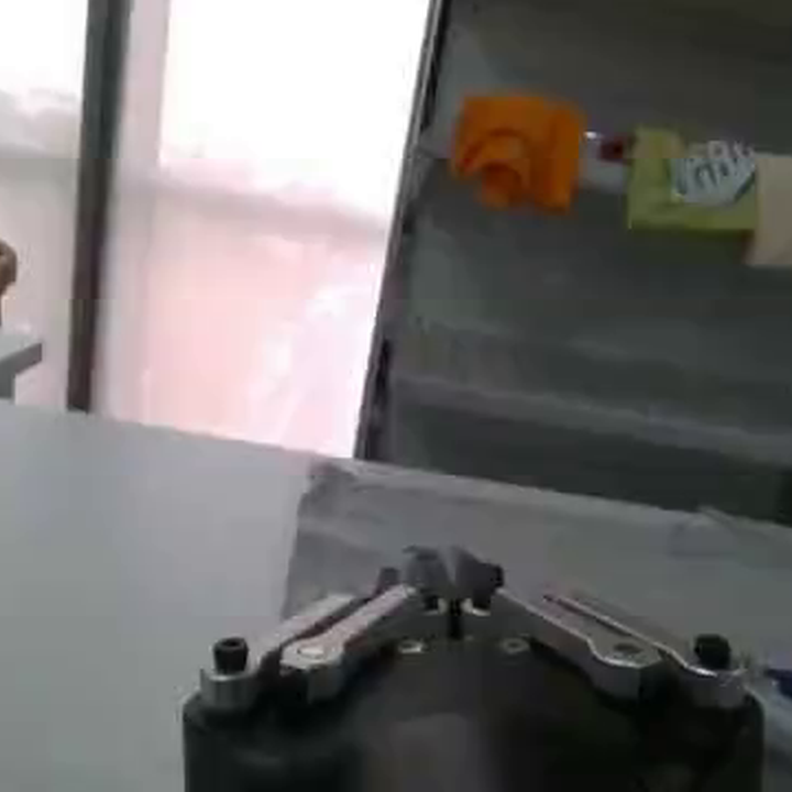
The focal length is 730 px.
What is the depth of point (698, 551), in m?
0.55
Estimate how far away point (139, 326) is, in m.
1.72
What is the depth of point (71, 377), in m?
1.75
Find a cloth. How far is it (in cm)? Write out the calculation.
Location: (518, 144)
Opposite edges: (453, 144), (580, 160)
Span in pixels = √((580 - 453)² + (160 - 144)²) = 128 px
True span ≈ 18.3 cm
Distance from the camera = focal length · true span / span in pixels = 730 · 18.3 / 128 = 104.4 cm
